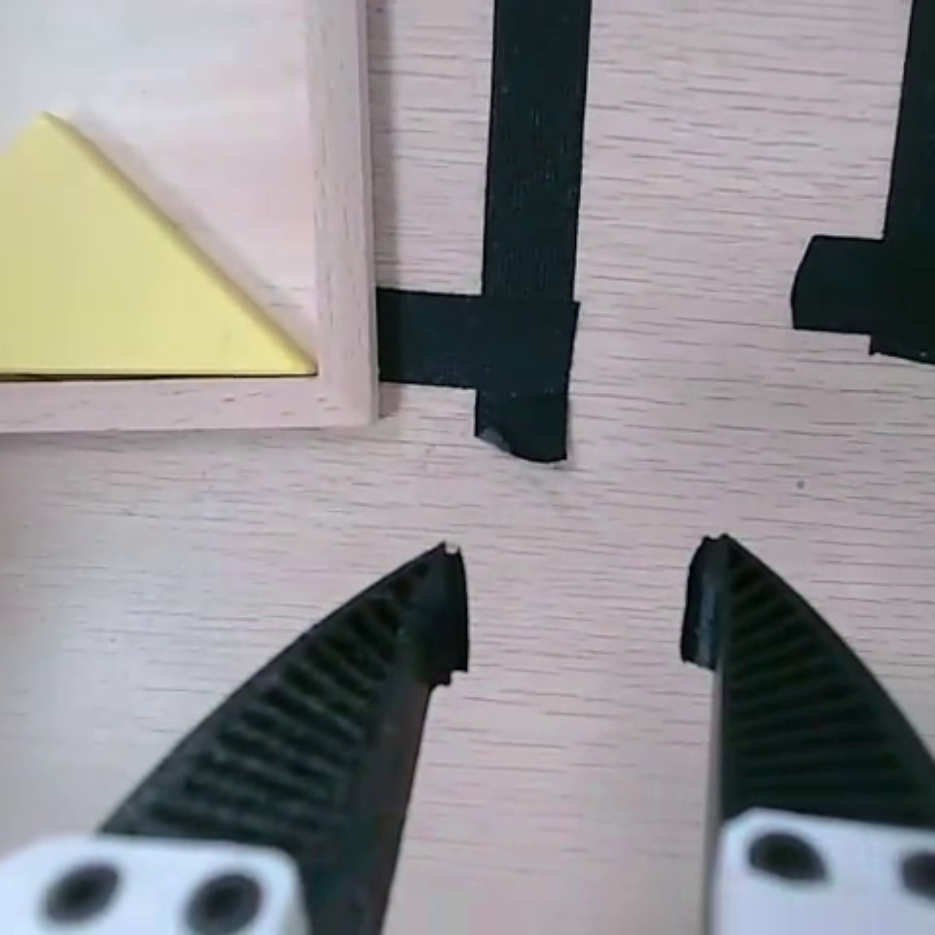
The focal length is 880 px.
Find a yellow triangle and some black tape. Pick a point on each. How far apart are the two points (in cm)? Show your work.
Yellow triangle: pixel (55, 273), depth ≈ 16.9 cm
Black tape: pixel (922, 291), depth ≈ 17.7 cm
Offset across the image ≈ 16.8 cm
Depth offset = 17.7 − 16.9 = 0.8 cm
Straight-line distance = √(offset across the image² + depth offset²) = √(16.8² + 0.8²) = 16.8 cm
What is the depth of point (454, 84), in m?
0.172
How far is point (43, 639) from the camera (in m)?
0.189
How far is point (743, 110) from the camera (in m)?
0.172
